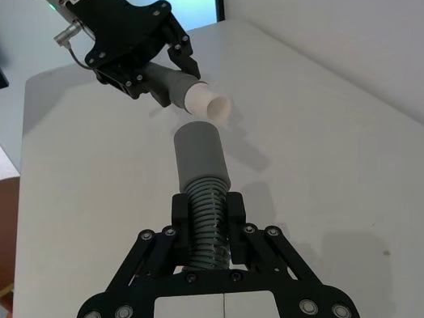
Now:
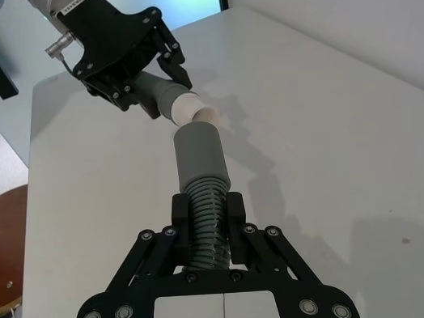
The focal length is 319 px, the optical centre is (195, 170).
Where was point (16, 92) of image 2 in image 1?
[7, 84]
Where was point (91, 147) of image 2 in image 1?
[84, 145]
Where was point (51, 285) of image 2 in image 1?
[41, 279]
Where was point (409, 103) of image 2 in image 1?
[393, 124]
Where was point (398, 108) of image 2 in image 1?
[384, 128]
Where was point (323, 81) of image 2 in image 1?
[315, 97]
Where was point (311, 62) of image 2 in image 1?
[305, 78]
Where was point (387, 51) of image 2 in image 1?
[376, 74]
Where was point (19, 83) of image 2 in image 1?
[10, 75]
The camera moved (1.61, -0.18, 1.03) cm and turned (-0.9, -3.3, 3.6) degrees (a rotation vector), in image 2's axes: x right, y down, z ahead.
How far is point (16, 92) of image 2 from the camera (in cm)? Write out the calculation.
In image 1: (7, 84)
Lens distortion: small
Corrected for the turn = (7, 84) rotated by (0.9, 3.3, -3.6) degrees = (25, 93)
Disparity in x = 25 - 16 = 9 px, too small to triangulate
Estimated depth: about 82.6 cm
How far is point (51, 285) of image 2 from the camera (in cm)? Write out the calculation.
In image 1: (41, 279)
Lens distortion: small
Corrected for the turn = (41, 279) rotated by (0.9, 3.3, -3.6) degrees = (70, 279)
Disparity in x = 70 - 51 = 19 px
Pixels from centre = 70 - 195 = -125 px
Depth = (focal length * move right - pixels from centre * move ahead) / disparity = (319 * 1.61 - (-125) * 1.03) / 19 = (513.59 - (-128.75)) / 19 = 642.34 / 19 = 33.8 cm
